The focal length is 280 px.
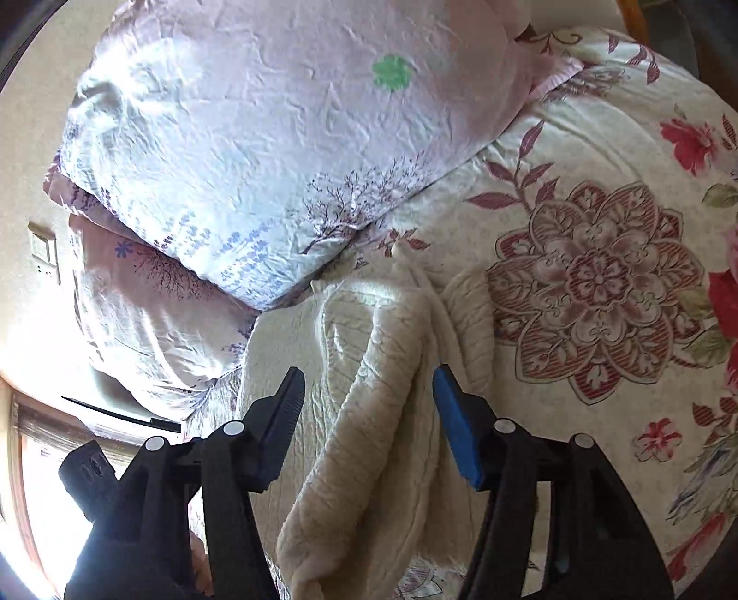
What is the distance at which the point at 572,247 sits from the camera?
0.132m

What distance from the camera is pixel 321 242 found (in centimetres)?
24.7

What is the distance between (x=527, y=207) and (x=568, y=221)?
0.031m

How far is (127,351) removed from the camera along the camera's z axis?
30.6 cm

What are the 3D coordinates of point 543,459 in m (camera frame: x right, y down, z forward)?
(0.051, 0.047, 0.062)

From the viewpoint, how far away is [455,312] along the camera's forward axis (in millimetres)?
154

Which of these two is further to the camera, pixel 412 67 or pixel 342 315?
pixel 342 315

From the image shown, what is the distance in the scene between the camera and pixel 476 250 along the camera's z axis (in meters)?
0.179

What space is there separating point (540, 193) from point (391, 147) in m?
0.104

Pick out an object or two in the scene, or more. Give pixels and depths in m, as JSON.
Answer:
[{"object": "sweater", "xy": [369, 438], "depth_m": 0.119}, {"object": "pillows", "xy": [276, 161], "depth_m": 0.159}]

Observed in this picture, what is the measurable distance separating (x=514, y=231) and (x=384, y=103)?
0.372ft

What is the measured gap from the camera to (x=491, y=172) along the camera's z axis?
18.7 cm

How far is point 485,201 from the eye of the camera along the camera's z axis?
0.601 feet

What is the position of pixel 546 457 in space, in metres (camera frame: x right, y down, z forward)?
(0.053, 0.047, 0.063)

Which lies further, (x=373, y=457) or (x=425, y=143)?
(x=425, y=143)

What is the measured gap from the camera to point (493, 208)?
0.585 feet

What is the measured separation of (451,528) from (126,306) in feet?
1.282

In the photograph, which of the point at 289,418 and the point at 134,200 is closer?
the point at 289,418
